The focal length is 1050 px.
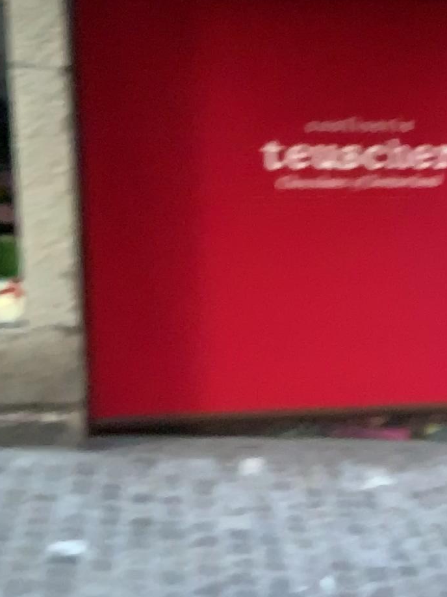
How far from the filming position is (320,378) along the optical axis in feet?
14.9

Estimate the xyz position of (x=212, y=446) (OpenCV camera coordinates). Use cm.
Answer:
(-4, 62, 442)

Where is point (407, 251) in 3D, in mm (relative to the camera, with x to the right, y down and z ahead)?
(803, -205, 4509)

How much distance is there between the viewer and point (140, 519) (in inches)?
142

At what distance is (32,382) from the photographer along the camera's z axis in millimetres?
4254

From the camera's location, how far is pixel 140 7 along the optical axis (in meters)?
4.25

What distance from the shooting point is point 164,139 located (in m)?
4.34

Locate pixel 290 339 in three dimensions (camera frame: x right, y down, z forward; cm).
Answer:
(29, 18, 451)

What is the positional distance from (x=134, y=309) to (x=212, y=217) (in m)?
0.51

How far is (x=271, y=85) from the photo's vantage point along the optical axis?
435cm

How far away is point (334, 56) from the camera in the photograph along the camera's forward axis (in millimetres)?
4361

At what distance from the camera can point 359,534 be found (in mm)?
3596

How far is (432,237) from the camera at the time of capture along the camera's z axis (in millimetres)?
4512
